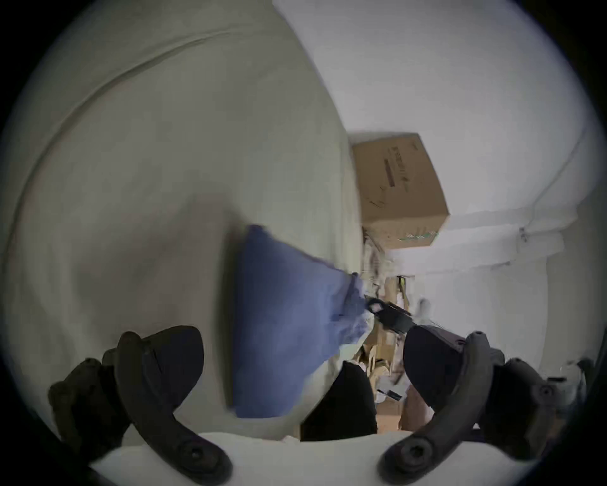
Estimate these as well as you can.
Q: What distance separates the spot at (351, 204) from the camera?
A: 65.4 cm
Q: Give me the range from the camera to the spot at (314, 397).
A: 23.8 cm
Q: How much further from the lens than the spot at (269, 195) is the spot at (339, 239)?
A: 24.9 cm
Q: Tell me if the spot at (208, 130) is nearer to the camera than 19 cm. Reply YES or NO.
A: YES
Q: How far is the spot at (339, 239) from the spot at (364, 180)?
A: 72.1 cm
